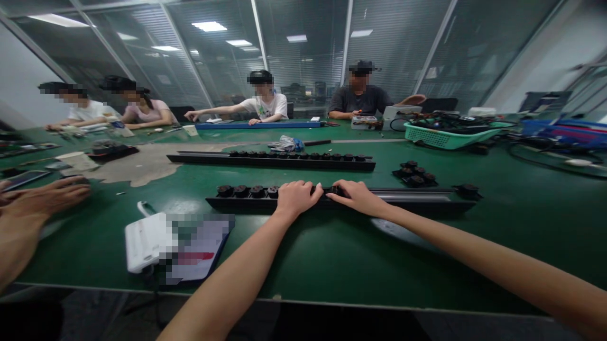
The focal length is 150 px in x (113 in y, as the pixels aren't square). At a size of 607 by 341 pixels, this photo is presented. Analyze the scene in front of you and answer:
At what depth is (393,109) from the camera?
0.99m

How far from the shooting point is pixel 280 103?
1.50 meters

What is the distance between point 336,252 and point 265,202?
208mm

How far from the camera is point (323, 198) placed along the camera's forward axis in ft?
1.17

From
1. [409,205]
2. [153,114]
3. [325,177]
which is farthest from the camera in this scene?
[153,114]

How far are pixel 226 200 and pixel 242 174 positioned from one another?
0.664 ft

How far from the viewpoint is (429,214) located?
370 millimetres

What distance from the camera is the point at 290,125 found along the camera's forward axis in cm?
117.1

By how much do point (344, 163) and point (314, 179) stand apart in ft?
0.47

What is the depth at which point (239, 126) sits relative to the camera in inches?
48.64

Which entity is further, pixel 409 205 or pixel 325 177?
pixel 325 177

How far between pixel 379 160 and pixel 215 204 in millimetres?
622

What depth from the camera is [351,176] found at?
0.53 metres

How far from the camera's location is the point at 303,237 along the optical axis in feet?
1.02

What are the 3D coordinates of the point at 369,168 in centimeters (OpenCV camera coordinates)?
(23.2, -3.3, 54.2)

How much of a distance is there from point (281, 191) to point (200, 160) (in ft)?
1.77

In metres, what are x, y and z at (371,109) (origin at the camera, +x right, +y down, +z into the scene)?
(0.669, -0.886, 1.504)

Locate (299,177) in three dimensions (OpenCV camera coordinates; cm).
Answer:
(-2.2, 1.1, 52.7)

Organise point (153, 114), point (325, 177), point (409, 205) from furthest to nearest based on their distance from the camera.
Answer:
point (153, 114)
point (325, 177)
point (409, 205)

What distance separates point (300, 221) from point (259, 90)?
164.1cm

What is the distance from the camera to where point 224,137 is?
1.35 m

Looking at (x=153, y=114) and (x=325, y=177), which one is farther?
(x=153, y=114)
